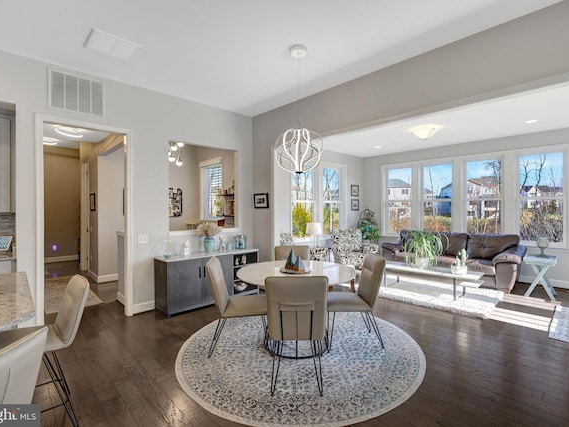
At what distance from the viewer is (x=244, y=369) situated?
2.59 m

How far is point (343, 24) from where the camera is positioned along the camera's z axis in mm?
2684

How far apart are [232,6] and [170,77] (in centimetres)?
166

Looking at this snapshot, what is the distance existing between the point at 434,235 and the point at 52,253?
8.84m

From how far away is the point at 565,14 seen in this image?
231cm

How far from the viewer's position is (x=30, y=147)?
3.28 m

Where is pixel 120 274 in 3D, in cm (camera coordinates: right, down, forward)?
(-248, 92, 466)

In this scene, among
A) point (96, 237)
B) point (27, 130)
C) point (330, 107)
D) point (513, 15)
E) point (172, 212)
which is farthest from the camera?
point (172, 212)

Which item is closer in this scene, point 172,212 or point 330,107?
point 330,107

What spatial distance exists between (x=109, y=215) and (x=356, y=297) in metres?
5.09

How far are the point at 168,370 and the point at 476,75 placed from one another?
383 centimetres

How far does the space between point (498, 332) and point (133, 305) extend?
4.40m

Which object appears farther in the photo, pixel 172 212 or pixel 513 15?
pixel 172 212

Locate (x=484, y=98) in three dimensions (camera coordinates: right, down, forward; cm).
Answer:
(181, -104, 271)

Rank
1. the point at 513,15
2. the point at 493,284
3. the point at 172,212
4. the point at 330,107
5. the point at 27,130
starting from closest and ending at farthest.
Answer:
the point at 513,15
the point at 27,130
the point at 330,107
the point at 493,284
the point at 172,212

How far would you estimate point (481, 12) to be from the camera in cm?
249

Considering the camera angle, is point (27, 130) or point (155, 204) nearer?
point (27, 130)

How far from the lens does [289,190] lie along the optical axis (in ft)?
17.1

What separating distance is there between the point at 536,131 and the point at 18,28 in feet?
24.4

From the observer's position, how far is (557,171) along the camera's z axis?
5.34m

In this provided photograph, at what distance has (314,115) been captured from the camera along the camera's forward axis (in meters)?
4.33

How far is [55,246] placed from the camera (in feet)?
25.4

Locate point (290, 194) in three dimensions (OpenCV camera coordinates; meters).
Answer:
(0.11, -0.33, 5.23)
